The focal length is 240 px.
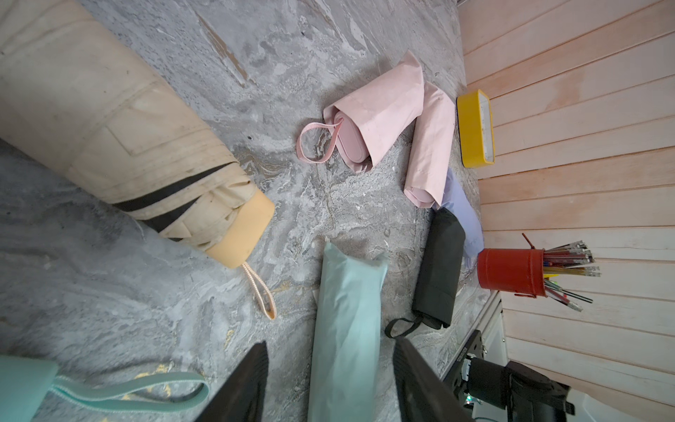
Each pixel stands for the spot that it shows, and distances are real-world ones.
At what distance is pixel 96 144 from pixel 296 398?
0.215 meters

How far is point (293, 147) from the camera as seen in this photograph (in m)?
0.216

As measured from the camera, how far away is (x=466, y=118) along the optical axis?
491mm

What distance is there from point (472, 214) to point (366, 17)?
336 mm

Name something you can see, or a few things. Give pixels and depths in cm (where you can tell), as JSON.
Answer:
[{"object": "mint umbrella handle", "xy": [21, 387]}, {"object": "bare cream umbrella", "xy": [128, 128], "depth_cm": 10.4}]

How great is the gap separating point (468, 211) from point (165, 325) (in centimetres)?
43.4

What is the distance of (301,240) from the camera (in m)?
0.216

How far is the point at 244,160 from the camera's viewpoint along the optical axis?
0.184 m

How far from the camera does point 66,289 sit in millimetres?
119

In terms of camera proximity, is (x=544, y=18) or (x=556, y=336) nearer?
(x=544, y=18)

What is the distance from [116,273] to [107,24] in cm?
13.3

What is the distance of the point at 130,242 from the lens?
5.36 inches

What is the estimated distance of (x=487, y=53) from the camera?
0.584 metres

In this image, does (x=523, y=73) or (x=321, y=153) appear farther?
(x=523, y=73)

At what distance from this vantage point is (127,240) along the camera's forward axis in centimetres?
13.5

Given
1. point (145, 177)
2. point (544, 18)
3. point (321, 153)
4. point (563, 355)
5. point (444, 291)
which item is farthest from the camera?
point (563, 355)

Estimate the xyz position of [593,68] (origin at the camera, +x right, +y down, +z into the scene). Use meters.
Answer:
(0.528, -0.277, 0.475)

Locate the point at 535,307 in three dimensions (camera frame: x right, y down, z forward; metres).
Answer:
(0.532, 0.222, 0.614)
